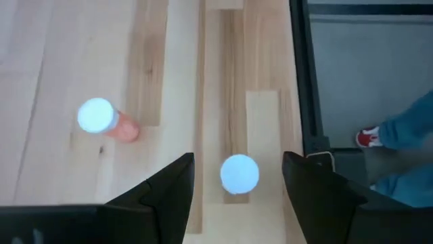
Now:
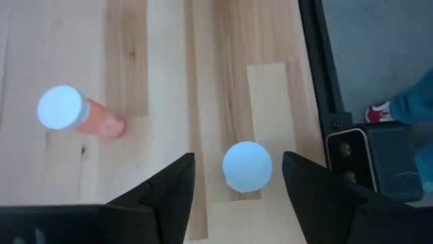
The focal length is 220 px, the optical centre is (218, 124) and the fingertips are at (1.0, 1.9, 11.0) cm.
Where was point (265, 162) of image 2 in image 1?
[254, 172]
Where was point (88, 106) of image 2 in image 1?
[117, 116]
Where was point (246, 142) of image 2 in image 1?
[240, 154]
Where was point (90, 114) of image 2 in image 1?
[118, 123]
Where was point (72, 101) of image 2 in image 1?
[105, 111]
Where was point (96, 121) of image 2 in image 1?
[119, 128]
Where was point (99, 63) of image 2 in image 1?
[121, 77]
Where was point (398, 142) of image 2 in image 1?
[357, 165]
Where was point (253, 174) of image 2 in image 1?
[244, 180]
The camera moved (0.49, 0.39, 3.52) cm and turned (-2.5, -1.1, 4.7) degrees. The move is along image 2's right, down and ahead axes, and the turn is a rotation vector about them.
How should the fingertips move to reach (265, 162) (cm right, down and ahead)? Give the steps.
In image 1: (254, 172)
Lens distortion: small
With the camera's turn undone = (254, 172) rotated by (2.5, 1.1, -4.7) degrees = (261, 159)
Shift in x = 261 − 265 = -4 px, too small to triangulate
Estimated depth ≈ 11.5 cm
Right of the camera = (x − centre x) × depth ÷ focal length = (265 − 218) × 11.5 ÷ 220 = 2.5 cm
Down from the camera = (y − centre y) × depth ÷ focal length = (162 − 124) × 11.5 ÷ 220 = 2.0 cm
From the fingertips = (right, down, depth) − fingertips = (2.5, 2.0, 11.5) − (1.0, 1.9, 11.0) = (1.5, 0.1, 0.5) cm
Is that point where the fingertips would close? yes
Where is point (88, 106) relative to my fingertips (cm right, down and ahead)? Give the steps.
In image 1: (117, 116)
Lens distortion: small
With the camera's turn undone = (117, 116) rotated by (2.5, 1.1, -4.7) degrees = (121, 115)
Shift in x = 121 − 88 = 33 px
Pixels from centre = 121 − 218 = -97 px
Depth = (focal length × move right − pixels from centre × move ahead) ÷ shift = (220 × 0.49 − (-97) × 3.52) ÷ 33 = (107.8 − (-341.44)) ÷ 33 = 449.24 ÷ 33 = 13.6 cm
Right of the camera = (x − centre x) × depth ÷ focal length = (88 − 218) × 13.6 ÷ 220 = -8.0 cm
Down from the camera = (y − centre y) × depth ÷ focal length = (106 − 124) × 13.6 ÷ 220 = -1.1 cm
From the fingertips = (right, down, depth) − fingertips = (-8.0, -1.1, 13.6) − (1.0, 1.9, 11.0) = (-9.0, -3.0, 2.6) cm
Is that point where the fingertips would close? no
